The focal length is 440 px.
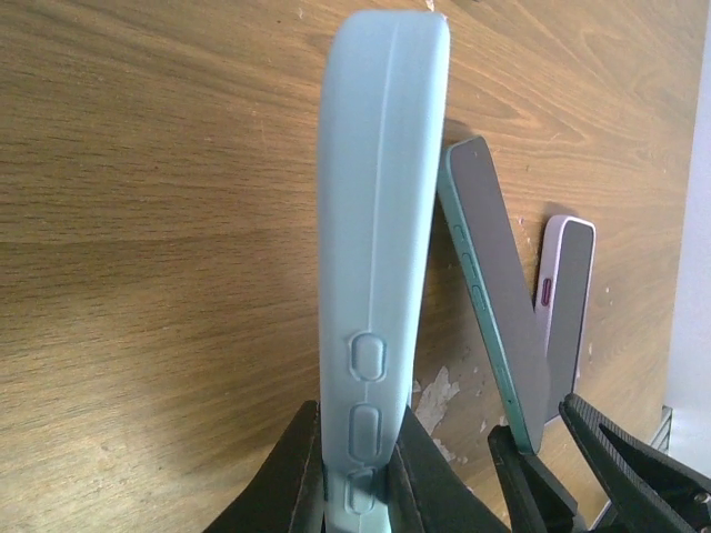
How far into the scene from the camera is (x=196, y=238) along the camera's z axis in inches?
5.12

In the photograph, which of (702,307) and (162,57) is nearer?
(162,57)

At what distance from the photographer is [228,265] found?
13.8 centimetres

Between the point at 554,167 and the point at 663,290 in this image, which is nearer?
the point at 554,167

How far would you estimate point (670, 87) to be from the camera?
1.642 feet

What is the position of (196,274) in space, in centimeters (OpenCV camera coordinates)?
(-4.8, 0.1, 13.1)

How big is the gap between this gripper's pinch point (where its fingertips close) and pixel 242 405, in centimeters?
6.6

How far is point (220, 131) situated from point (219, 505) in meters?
0.122

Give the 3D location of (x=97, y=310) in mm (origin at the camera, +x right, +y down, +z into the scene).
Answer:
(-67, 10, 114)

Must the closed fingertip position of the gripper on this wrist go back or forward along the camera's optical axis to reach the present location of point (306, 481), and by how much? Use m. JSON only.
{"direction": "back", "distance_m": 0.034}

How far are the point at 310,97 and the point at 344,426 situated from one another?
12.4 cm

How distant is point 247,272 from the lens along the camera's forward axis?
14.3cm

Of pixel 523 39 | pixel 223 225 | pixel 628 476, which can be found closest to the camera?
pixel 223 225

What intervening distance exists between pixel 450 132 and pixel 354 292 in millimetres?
180

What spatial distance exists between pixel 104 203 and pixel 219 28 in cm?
6.2

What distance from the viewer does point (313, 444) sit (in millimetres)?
72

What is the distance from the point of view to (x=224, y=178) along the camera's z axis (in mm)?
134

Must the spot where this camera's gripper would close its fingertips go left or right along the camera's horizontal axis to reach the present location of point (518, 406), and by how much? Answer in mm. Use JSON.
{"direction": "right", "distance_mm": 72}

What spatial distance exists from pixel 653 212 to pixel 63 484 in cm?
60.3

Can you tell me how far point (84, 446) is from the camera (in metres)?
0.115

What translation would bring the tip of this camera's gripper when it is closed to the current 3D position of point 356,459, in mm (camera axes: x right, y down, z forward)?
(0, -5, -29)

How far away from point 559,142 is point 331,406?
0.302 meters

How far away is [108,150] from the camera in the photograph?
0.111 m

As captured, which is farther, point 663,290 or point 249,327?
point 663,290

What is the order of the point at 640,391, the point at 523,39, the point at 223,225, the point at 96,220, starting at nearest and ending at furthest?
the point at 96,220 → the point at 223,225 → the point at 523,39 → the point at 640,391

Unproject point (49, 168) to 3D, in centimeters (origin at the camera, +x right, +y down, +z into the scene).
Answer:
(-7.3, -2.5, 10.3)

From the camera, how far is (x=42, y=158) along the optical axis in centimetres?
10.2
